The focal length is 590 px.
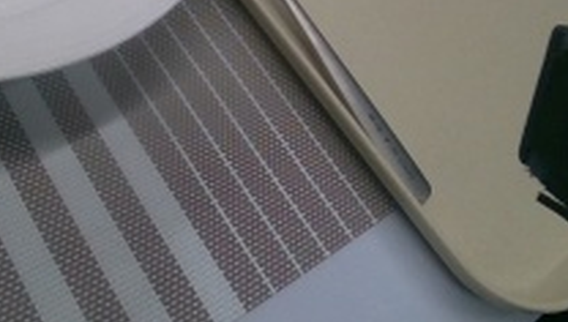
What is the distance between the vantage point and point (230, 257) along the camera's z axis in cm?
20.3

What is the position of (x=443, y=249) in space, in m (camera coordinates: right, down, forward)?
(0.056, 0.031, 0.228)

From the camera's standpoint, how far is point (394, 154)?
243 mm

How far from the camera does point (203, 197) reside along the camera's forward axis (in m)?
0.208

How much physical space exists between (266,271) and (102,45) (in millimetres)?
93

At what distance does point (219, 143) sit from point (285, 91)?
0.039 m

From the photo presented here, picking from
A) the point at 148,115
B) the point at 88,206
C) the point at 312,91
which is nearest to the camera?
the point at 88,206

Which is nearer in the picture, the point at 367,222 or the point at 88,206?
the point at 88,206

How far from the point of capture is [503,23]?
307 millimetres

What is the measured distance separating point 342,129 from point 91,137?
0.315 feet

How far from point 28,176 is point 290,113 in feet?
0.339

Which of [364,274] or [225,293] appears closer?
[225,293]

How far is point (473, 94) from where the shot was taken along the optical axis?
0.278m

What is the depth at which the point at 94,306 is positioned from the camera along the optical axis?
17.8 centimetres

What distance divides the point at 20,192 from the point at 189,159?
0.196ft

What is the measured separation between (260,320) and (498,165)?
0.420 feet

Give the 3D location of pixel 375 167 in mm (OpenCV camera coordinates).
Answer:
(33, 2, 232)

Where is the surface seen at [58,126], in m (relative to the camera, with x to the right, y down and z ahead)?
(-0.079, -0.011, 0.198)

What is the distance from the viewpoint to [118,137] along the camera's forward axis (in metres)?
0.205

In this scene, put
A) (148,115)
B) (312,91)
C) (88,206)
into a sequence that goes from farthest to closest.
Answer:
(312,91)
(148,115)
(88,206)

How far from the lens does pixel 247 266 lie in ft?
0.669

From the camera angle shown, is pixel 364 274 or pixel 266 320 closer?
pixel 266 320

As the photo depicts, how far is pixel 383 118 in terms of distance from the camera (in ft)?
0.814
